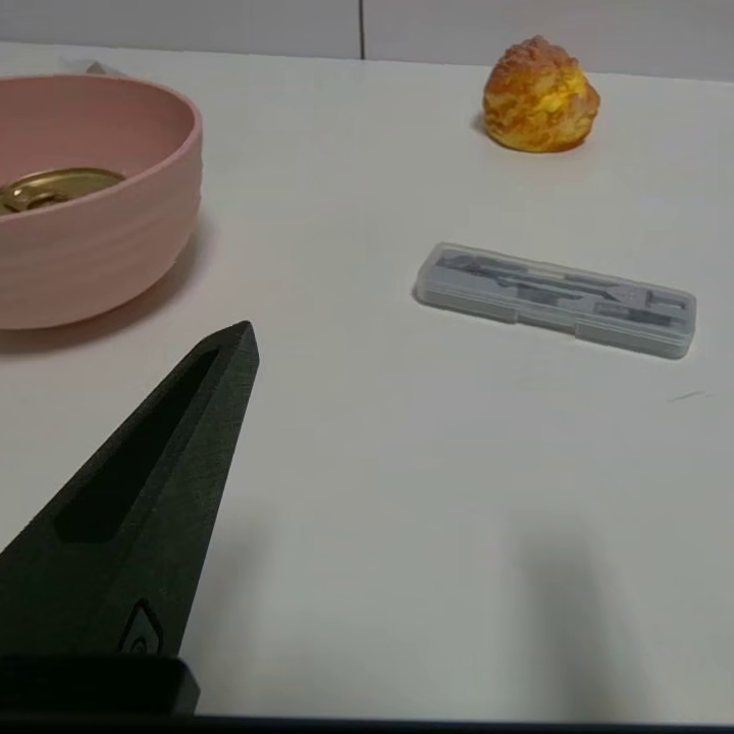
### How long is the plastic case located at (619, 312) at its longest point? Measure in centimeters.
About 12.8 cm, I think.

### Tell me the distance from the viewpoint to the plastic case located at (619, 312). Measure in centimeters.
It's 29.8 cm away.

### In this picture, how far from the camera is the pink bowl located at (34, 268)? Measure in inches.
Estimated at 9.3 in.

